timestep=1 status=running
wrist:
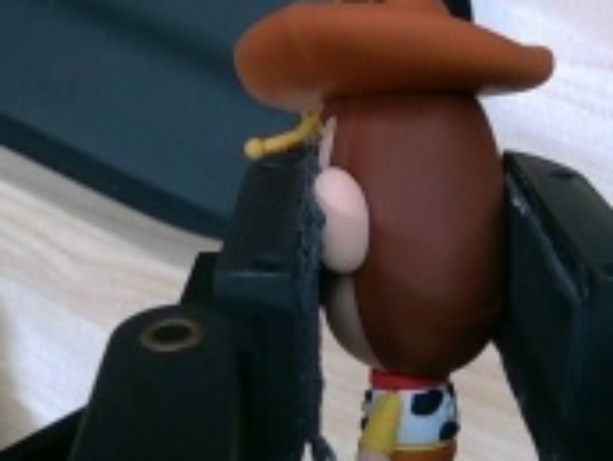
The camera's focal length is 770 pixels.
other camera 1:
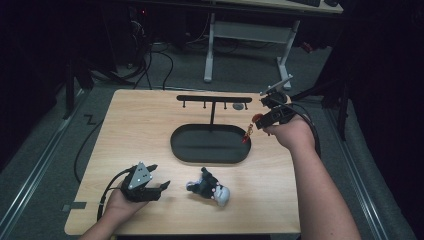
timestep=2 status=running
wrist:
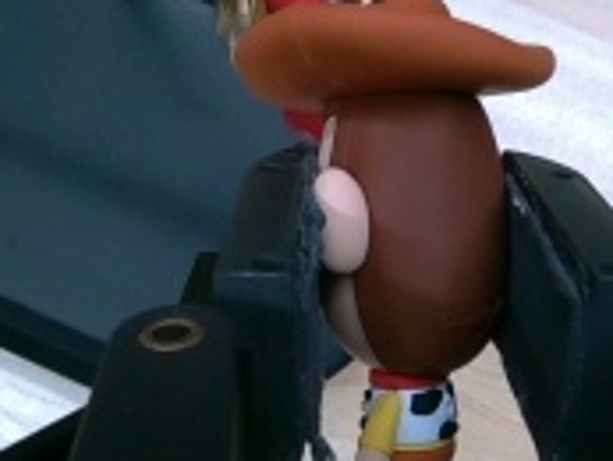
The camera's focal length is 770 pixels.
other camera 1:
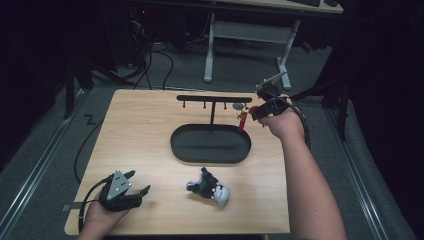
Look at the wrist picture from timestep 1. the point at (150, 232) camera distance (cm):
30.2
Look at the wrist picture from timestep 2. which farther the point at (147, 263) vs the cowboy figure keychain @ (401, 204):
point at (147, 263)
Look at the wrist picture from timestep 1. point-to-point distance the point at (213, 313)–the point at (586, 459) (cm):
4.0
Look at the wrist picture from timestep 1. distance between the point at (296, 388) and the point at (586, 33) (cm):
26.4
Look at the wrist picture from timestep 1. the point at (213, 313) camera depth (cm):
7.6
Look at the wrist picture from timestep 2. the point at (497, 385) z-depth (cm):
28.1
